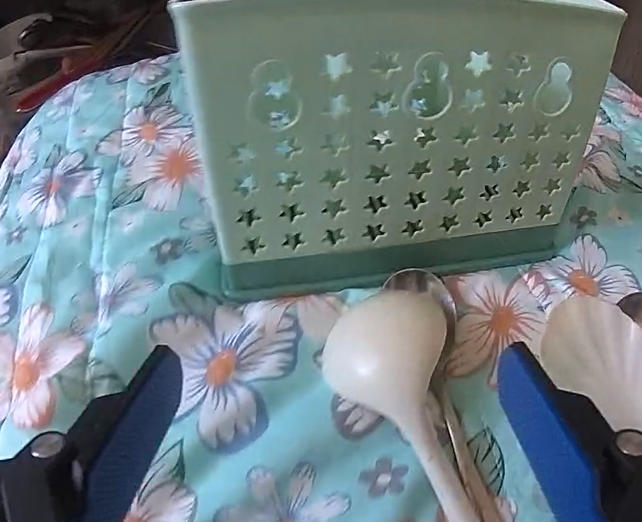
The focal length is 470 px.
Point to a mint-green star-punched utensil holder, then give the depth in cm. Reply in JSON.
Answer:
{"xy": [393, 126], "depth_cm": 18.6}

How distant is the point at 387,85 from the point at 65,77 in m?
0.43

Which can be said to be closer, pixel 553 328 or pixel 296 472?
pixel 296 472

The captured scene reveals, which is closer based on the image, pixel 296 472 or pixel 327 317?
pixel 296 472

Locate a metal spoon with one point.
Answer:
[419,286]

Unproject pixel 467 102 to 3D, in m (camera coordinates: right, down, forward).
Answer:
(0.062, -0.067, 0.184)

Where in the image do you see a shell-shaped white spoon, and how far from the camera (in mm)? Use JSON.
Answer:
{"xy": [606, 362], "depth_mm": 197}

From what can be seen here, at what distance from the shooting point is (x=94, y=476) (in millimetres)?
70

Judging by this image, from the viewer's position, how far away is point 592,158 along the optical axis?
29.7 cm

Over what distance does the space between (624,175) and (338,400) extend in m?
0.27

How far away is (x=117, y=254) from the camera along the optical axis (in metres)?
0.24

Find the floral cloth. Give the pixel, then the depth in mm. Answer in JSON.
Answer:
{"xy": [49, 217], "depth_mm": 258}

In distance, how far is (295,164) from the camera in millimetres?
190

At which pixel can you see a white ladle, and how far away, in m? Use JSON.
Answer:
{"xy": [385, 355], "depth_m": 0.184}

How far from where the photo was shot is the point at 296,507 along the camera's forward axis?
0.538ft

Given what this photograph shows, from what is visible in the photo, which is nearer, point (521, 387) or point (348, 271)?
point (521, 387)

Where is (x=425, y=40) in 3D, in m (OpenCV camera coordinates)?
(0.040, -0.084, 0.162)

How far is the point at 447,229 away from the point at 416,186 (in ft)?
0.11

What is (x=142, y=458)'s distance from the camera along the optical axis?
0.09m

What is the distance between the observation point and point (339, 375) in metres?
0.19

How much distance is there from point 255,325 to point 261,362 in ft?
0.07

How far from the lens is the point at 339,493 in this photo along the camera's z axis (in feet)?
0.55
